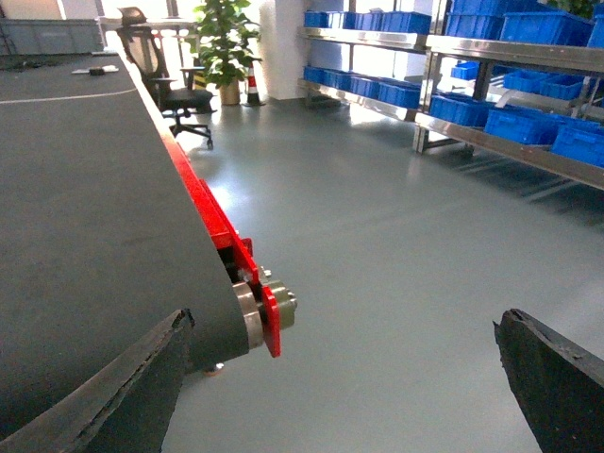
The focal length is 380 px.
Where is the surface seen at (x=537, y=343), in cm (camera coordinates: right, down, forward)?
(5.1, 2.5, 8.6)

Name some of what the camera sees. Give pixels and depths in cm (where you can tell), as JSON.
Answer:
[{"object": "smooth grey-green painted floor", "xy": [396, 236]}, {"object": "end roller", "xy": [248, 316], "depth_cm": 45.0}, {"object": "office chair", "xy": [171, 93]}]

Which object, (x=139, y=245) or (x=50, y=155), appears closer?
(x=139, y=245)

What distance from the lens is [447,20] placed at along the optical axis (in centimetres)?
270.5

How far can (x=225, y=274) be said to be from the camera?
0.488 metres

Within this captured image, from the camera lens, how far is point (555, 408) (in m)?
0.081

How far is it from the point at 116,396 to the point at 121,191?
716mm

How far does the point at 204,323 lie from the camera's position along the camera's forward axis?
428mm

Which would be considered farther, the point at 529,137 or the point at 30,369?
the point at 529,137

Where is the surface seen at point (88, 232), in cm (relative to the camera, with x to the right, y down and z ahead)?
(-33.4, -0.3, 57.0)

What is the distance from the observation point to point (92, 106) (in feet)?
4.161

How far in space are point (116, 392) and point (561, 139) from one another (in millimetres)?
2694

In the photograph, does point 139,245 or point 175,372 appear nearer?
point 175,372

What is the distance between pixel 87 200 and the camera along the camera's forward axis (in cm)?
66.8

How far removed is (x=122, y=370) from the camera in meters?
0.075

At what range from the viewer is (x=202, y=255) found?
0.522m

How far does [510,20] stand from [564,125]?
723 mm

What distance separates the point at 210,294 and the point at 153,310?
0.214 feet
